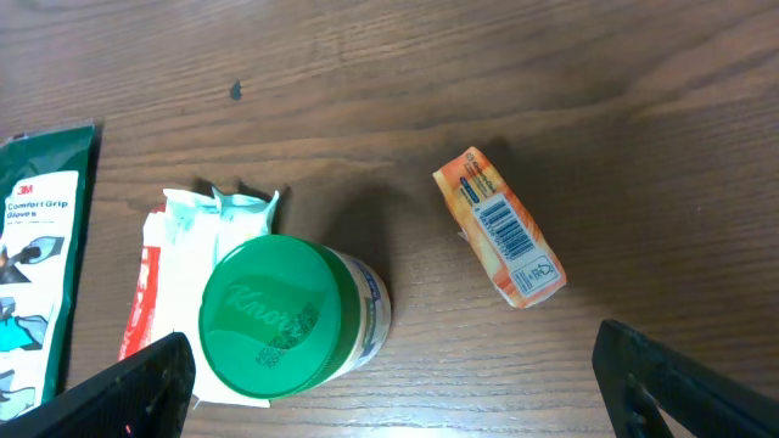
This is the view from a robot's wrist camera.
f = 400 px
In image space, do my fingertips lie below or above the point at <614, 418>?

above

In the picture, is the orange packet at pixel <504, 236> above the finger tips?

yes

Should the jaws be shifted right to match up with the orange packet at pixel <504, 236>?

yes

